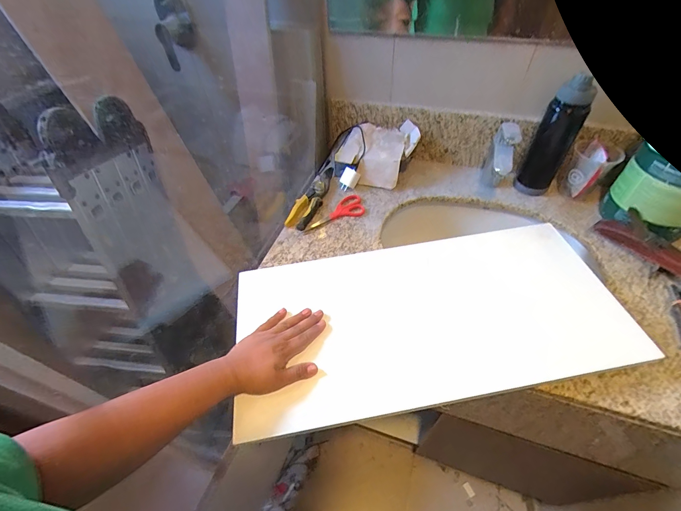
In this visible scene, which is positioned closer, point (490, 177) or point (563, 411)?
point (563, 411)

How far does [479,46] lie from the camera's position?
0.725m

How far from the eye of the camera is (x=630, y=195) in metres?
0.675

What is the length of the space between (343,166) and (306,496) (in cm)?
116.6

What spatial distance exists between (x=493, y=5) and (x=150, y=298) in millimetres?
1924

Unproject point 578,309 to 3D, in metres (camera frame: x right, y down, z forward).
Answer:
(0.433, 0.098, 0.582)

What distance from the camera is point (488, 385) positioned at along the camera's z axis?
479mm

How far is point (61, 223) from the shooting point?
797 mm

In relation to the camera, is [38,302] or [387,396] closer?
[387,396]

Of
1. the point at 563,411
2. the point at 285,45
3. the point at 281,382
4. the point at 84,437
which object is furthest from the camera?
the point at 285,45

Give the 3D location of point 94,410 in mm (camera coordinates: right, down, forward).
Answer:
(-280, 177, 364)

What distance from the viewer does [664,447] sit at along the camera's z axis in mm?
518

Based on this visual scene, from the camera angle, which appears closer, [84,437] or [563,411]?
[84,437]

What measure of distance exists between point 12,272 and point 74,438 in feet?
2.597

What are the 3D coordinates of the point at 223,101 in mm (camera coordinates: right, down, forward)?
(-378, -496, 1030)

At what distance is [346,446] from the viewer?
1233 millimetres

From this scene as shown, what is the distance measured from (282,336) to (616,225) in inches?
28.75

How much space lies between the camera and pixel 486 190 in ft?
2.744

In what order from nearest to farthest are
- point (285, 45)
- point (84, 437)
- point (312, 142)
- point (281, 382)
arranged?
point (84, 437) → point (281, 382) → point (285, 45) → point (312, 142)

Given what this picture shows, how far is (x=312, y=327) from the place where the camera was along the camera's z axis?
0.537 m

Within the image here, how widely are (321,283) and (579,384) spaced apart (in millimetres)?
466

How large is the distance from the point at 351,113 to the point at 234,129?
38.2 centimetres

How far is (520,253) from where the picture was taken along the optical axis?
26.08 inches
